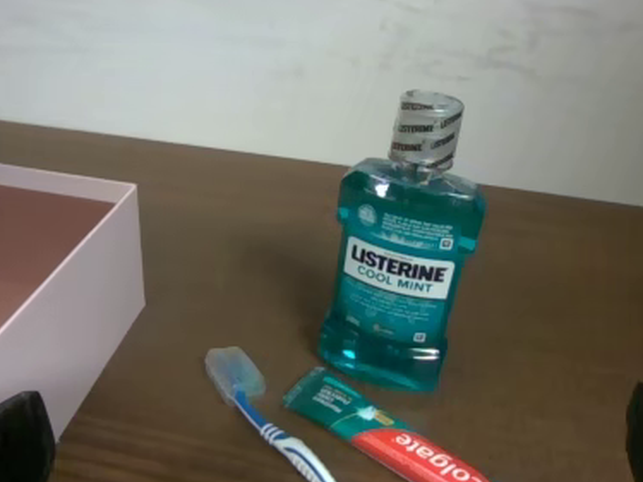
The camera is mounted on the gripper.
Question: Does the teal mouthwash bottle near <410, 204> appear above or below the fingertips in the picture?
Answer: The teal mouthwash bottle near <410, 204> appears above the fingertips in the picture.

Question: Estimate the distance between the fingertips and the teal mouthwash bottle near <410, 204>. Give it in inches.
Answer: It's 7.6 inches.

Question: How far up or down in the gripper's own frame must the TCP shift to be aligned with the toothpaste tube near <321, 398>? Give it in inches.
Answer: Move 5.9 inches down.

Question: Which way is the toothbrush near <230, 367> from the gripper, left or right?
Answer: Left, that's it.

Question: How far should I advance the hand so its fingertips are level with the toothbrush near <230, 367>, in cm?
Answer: Around 19.0 centimetres forward.

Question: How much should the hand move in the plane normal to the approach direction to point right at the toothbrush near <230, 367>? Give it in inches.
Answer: Shift 2.1 inches left and 5.7 inches down.

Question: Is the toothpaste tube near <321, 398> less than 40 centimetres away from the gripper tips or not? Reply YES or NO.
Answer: YES.

